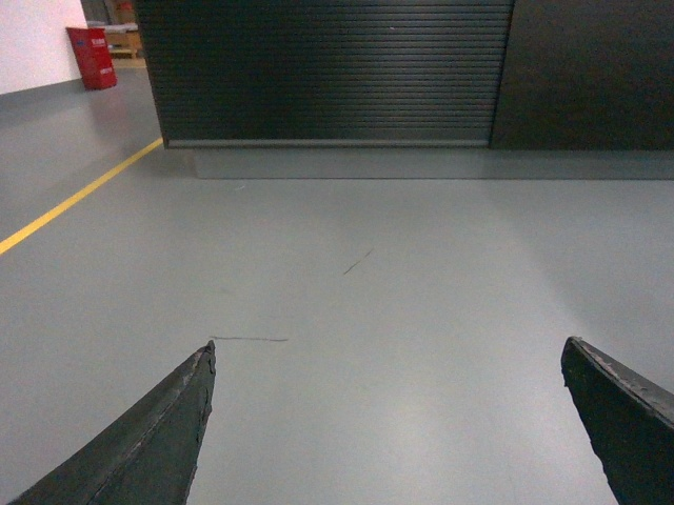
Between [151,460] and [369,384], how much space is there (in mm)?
787

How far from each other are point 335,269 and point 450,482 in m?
0.647

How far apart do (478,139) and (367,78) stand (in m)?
0.489

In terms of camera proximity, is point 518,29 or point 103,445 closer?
point 103,445

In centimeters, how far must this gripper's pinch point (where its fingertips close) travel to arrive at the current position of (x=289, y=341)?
85.4

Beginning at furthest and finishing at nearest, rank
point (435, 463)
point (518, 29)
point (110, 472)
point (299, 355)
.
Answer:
1. point (518, 29)
2. point (299, 355)
3. point (435, 463)
4. point (110, 472)

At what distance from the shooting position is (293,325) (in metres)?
0.978

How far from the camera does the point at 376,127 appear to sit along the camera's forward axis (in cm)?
163.3

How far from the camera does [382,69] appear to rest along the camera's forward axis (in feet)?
5.024

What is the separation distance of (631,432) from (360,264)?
3.714 ft

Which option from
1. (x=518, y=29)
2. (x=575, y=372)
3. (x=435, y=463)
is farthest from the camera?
(x=518, y=29)

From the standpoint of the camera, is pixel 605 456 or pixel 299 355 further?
pixel 299 355

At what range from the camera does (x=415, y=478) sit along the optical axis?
66.5 cm

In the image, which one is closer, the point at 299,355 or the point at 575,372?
the point at 575,372

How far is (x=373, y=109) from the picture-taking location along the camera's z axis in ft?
5.255

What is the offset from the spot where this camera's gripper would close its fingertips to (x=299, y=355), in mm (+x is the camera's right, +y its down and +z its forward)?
(-108, 174, 793)

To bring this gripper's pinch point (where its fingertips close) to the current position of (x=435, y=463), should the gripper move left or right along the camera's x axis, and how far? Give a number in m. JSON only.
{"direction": "right", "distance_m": 0.134}

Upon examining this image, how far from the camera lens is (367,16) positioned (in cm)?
145.0

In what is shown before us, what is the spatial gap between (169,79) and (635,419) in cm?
180.4

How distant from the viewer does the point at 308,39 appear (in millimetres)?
1488

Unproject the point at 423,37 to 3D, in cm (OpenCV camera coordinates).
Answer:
(26.9, -78.7, 147.7)

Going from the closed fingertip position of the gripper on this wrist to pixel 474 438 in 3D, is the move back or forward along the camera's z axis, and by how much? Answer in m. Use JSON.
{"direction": "forward", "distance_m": 0.622}

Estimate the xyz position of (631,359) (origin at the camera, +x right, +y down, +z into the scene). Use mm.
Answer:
(585, 201, 872)

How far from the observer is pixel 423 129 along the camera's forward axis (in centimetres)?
163.2

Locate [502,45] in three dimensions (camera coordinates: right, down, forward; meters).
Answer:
(0.546, -0.760, 1.482)

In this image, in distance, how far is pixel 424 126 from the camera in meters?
1.625

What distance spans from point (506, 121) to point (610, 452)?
1.706m
